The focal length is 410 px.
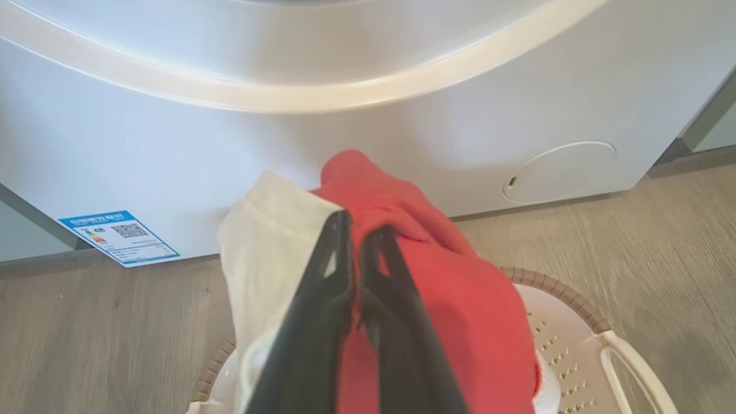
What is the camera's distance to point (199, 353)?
46.5cm

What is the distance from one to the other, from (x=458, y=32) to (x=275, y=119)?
0.470 ft

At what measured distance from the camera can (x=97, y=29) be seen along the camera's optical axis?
9.17 inches

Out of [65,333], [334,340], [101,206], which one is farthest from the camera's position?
[65,333]

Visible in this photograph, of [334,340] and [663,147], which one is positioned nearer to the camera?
[334,340]

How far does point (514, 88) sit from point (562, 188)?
195 millimetres

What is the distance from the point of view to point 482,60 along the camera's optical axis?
28.0 cm

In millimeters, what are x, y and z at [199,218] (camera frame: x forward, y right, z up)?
(411, -169, -11)

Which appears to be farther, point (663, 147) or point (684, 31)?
point (663, 147)

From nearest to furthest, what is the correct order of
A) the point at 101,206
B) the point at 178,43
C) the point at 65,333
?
the point at 178,43
the point at 101,206
the point at 65,333

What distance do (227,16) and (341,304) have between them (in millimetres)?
224

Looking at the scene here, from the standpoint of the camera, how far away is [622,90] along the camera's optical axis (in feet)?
1.04

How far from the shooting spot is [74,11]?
221 mm

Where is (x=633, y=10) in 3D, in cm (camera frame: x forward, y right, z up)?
(25.1, 17.1, 12.6)

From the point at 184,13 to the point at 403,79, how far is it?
149mm

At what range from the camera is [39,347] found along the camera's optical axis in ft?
1.65

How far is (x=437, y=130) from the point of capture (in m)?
0.33

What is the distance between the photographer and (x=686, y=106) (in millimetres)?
347

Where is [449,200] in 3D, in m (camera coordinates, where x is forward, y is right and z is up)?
(0.444, 0.087, 0.007)

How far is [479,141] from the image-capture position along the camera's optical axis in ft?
1.16

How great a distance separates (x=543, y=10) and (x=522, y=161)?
16.2cm

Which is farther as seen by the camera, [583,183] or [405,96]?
[583,183]

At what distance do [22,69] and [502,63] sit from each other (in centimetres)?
30.5
